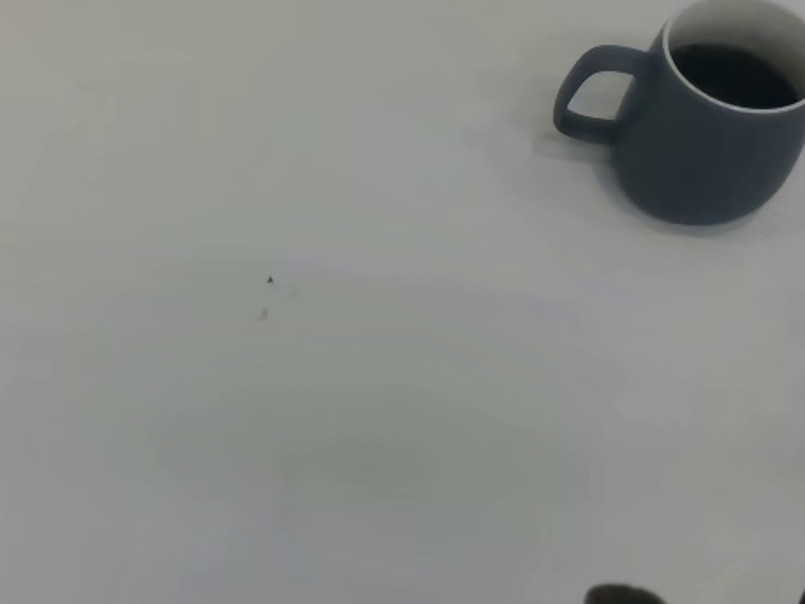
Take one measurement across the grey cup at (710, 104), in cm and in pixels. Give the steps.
Actual size ≈ 10.0 cm
Opposite edges: (651, 46), (785, 178)
Size in the image = √((785 − 651)² + (178 − 46)²) = 188 px
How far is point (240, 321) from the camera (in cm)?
55.4
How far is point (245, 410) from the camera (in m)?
0.530
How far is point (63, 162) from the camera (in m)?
0.601
